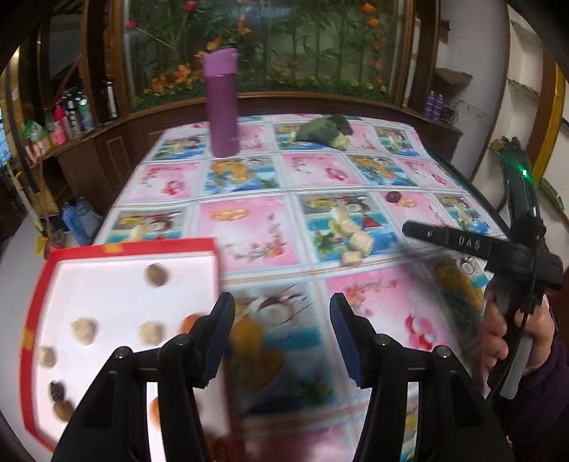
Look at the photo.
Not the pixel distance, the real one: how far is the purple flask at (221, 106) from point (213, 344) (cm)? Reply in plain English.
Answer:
The 3D distance between the purple flask at (221, 106) and point (213, 344) comes to 40.1 centimetres.
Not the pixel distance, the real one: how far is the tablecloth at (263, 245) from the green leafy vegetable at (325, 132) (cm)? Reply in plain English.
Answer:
The 3D distance between the tablecloth at (263, 245) and the green leafy vegetable at (325, 132) comes to 33.4 centimetres.
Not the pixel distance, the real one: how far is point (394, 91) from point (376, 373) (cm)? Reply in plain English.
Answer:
The 3D distance between point (394, 91) and point (376, 373) comes to 165.5 centimetres.
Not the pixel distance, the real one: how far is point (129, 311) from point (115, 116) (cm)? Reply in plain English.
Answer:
The 3D distance between point (129, 311) and point (115, 116) comes to 151.8 centimetres.
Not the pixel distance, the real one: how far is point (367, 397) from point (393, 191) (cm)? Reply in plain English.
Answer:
The 3D distance between point (367, 397) and point (393, 191) comes to 31.0 centimetres.
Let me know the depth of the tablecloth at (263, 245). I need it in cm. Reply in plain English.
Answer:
The distance from the camera to the tablecloth at (263, 245) is 26.1 centimetres.
